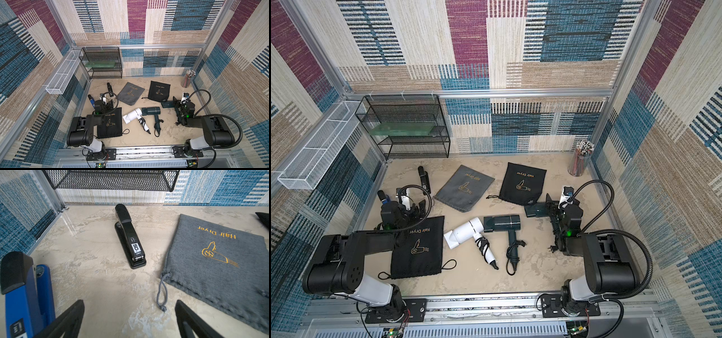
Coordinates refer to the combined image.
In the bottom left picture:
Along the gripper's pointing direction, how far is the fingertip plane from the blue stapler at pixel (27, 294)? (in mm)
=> about 27mm
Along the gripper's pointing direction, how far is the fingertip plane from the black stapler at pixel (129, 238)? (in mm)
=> about 120mm
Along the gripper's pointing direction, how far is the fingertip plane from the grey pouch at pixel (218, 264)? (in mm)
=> about 105mm
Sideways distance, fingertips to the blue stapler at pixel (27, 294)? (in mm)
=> left by 138mm
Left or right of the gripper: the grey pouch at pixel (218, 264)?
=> right
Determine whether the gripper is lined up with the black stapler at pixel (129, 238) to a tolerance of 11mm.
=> no
